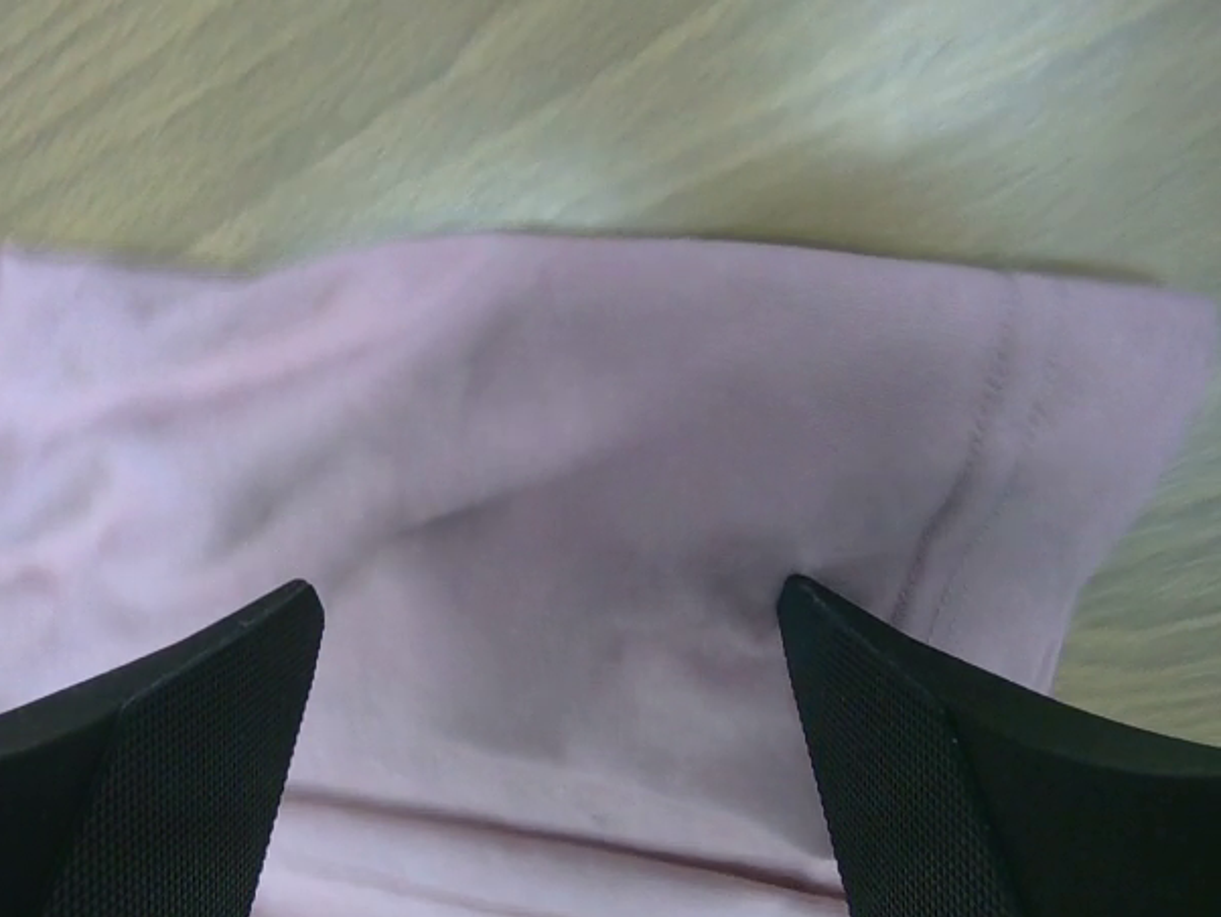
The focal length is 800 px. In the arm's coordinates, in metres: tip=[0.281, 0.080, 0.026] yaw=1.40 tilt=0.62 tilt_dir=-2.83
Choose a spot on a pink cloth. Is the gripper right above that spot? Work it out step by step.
Pink cloth: at (546, 465)
Going straight down, the gripper lands at: (570, 565)
Gap right in the image ≈ -0.004 m
Gap up in the image ≈ 0.021 m
Image right, in the arm's axes = (cos(yaw), sin(yaw)) = (cos(1.40), sin(1.40)) = (0.170, 0.985)
Image up, in the arm's axes = (-sin(yaw), cos(yaw)) = (-0.985, 0.170)
Move = gap right × image right + gap up × image up = -0.004 × (0.170, 0.985) + 0.021 × (-0.985, 0.170) = (-0.021, 0.000) m
Goal = tip + move = (0.281, 0.080) + (-0.021, 0.000) = (0.260, 0.080) m
Length of the move = √((-0.021)² + 0.000²) = 0.021 m
Lined up (within 0.02 m)? 0.021 ≥ 0.02, so no
